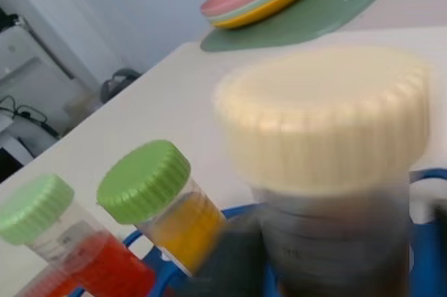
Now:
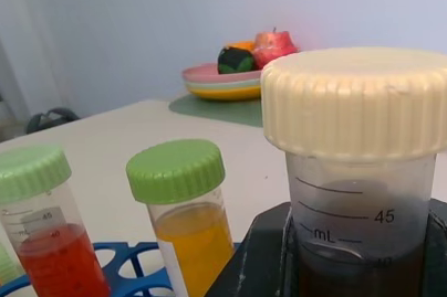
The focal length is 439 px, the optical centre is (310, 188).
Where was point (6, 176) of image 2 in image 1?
[18, 220]
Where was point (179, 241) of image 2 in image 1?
[172, 243]
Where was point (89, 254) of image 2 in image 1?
[122, 253]
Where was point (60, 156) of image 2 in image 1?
[55, 186]
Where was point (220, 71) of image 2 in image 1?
out of view
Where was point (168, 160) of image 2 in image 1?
[130, 178]
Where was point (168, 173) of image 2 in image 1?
[129, 194]
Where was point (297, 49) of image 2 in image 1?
out of view
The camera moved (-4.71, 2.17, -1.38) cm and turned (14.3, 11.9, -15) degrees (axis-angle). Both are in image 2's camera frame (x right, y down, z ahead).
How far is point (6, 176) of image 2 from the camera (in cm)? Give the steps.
In image 1: (18, 220)
Lens distortion: too large to triangulate
Estimated depth ≈ 15.9 cm
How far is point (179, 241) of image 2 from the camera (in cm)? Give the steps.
In image 1: (172, 243)
Lens distortion: small
Without the rotation = (172, 243) rotated by (-14.3, -11.9, 15) degrees = (25, 313)
Shift in x = 25 − 179 = -154 px
Pixels from centre = 25 − 310 = -285 px
Depth = (focal length × move right − pixels from centre × move ahead) / shift = (439 × (-4.71) − (-285) × (-1.38)) / (-154) = (-2067.69 − 393.3) / (-154) = -2460.99 / (-154) = 16.0 cm
